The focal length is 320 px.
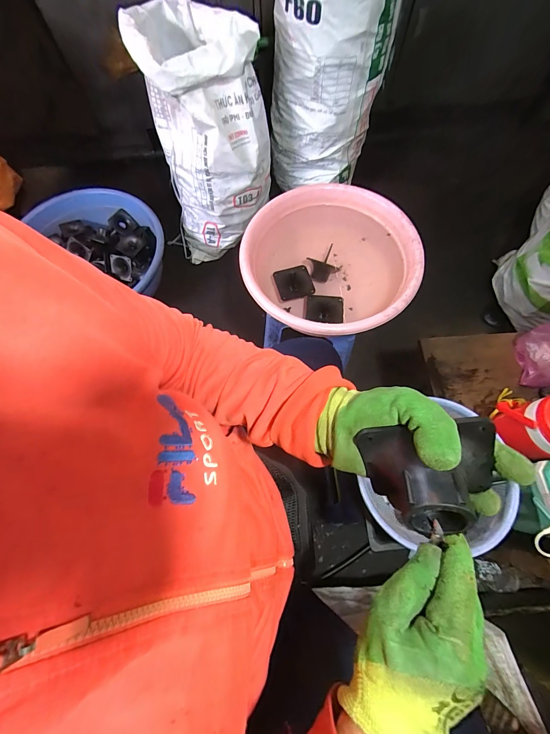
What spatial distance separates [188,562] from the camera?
0.613 ft

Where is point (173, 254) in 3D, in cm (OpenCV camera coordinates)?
(-49.0, -54.5, 152.5)

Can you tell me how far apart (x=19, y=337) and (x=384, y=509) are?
62.7 cm

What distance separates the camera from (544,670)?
621 millimetres

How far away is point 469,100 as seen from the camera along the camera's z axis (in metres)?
1.45

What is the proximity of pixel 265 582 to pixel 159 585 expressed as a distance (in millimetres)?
155

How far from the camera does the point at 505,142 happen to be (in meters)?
1.50

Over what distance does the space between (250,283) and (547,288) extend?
40.00 inches

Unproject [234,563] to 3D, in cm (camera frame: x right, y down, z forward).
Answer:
(-2.8, 13.4, 21.5)

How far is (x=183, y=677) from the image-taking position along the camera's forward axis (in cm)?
16.9

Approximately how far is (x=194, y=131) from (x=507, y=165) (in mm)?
1474

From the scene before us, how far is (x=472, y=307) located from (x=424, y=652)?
145.1 centimetres

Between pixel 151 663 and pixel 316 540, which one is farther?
pixel 316 540

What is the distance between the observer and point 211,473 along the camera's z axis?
218 millimetres

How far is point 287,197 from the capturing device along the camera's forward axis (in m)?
0.84

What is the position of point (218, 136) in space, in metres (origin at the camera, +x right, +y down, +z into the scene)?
(-0.183, -0.747, 1.024)

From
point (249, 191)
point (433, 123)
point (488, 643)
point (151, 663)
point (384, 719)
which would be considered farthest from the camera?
point (433, 123)

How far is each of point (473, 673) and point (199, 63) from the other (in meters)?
1.36

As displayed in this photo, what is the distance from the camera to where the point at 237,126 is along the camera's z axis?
1064 millimetres

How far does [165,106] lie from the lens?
1.00m

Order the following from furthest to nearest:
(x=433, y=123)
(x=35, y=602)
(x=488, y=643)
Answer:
(x=433, y=123)
(x=488, y=643)
(x=35, y=602)

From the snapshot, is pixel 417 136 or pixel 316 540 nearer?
pixel 316 540

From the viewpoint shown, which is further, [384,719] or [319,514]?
[319,514]
